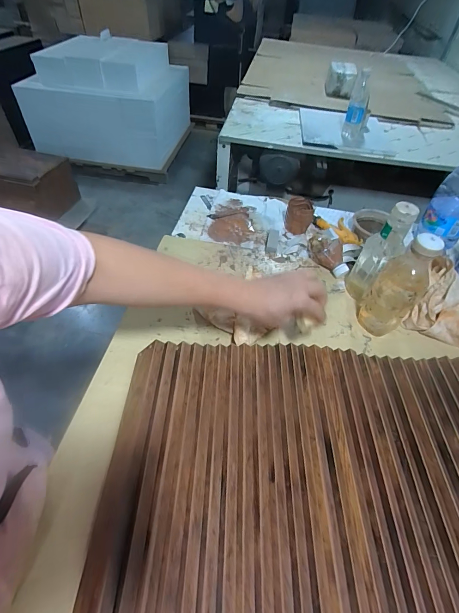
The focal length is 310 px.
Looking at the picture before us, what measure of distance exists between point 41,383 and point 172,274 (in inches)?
63.22

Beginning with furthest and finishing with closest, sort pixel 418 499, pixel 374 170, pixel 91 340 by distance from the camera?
pixel 91 340 → pixel 374 170 → pixel 418 499

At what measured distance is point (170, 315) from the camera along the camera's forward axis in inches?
23.60

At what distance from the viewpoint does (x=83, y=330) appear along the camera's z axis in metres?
1.757

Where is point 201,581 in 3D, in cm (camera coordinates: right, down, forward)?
(-2.8, 27.5, 31.4)

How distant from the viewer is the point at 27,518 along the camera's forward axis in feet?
1.147

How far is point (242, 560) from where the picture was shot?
1.071ft

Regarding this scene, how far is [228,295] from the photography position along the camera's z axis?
420 millimetres

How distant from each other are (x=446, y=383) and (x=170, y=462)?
0.430m

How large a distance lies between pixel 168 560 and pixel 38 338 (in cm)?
151.4

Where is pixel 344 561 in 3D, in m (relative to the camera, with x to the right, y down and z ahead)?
(0.122, 0.271, 0.334)

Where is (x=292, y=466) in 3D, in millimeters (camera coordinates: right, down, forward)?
(79, 198, 390)

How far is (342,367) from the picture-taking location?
0.491m

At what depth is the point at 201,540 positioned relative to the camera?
335 millimetres

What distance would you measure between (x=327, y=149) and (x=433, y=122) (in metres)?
0.643

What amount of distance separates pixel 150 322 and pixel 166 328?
0.113ft

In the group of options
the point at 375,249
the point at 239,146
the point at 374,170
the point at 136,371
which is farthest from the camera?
the point at 374,170

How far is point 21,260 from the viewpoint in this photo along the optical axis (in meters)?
0.242

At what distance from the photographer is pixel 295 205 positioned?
80.1cm

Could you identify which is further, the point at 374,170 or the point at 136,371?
the point at 374,170

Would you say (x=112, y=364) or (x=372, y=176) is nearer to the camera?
(x=112, y=364)

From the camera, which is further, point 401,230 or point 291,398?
point 401,230

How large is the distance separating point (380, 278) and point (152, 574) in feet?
1.690
